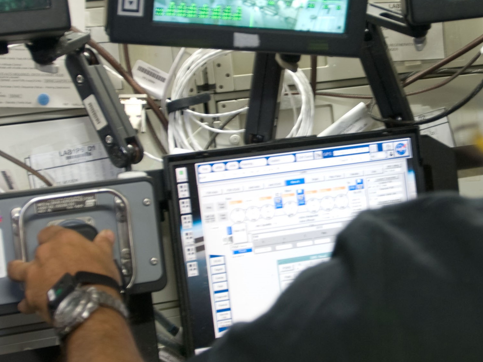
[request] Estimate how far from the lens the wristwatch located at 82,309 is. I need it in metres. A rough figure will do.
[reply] 0.98 metres
